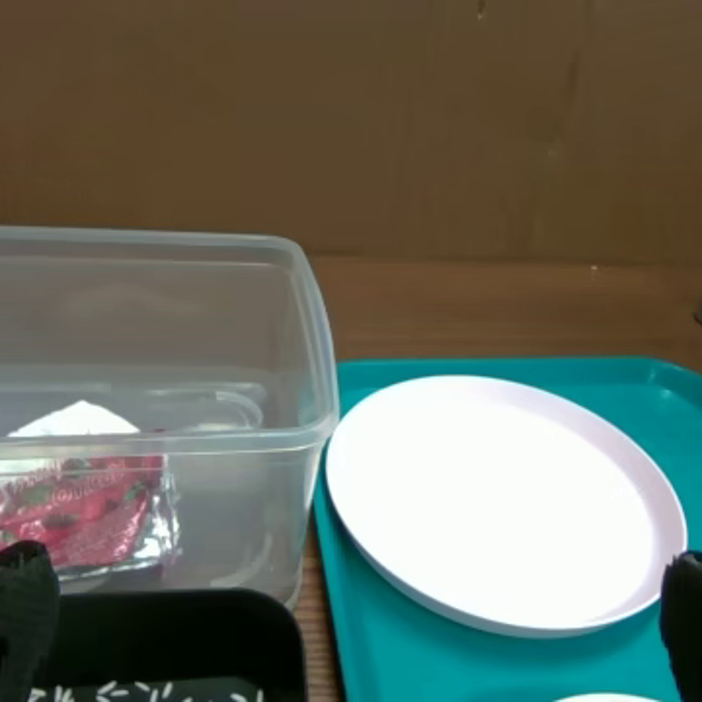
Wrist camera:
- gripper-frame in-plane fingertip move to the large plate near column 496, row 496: Right: 7.3 centimeters / down: 15.0 centimeters
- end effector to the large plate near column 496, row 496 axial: 20.5 centimeters
